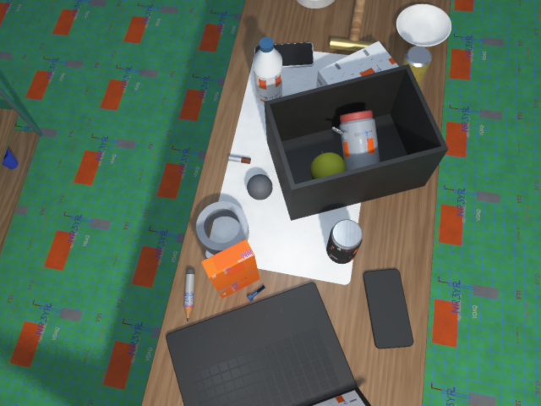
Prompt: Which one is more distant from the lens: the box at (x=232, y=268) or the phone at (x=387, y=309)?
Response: It's the phone.

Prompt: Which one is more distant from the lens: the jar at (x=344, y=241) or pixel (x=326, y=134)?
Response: It's pixel (x=326, y=134).

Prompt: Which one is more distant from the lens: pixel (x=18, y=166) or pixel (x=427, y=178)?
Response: It's pixel (x=18, y=166).

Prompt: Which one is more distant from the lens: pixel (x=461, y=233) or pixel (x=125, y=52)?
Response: It's pixel (x=125, y=52).

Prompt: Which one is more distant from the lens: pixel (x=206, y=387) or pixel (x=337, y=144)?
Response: It's pixel (x=337, y=144).

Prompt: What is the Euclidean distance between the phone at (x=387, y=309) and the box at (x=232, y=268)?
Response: The distance is about 0.339 m.

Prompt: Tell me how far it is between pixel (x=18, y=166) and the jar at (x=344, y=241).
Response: Estimated: 1.664 m.

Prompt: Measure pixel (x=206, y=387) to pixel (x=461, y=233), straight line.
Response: Looks like 1.292 m.

